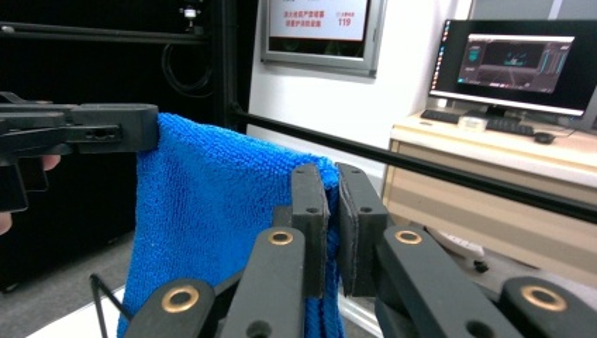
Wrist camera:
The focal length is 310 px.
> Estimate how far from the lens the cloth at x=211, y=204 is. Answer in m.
The camera is 0.17m from the cloth at x=211, y=204.
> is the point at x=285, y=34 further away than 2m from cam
no
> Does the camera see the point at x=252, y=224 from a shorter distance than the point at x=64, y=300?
yes
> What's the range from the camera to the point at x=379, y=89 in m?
1.26m from the camera.
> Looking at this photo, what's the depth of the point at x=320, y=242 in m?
About 0.08m.
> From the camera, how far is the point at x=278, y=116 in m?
About 1.62m from the camera.
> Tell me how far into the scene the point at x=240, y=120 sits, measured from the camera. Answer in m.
Estimated at 1.41m.
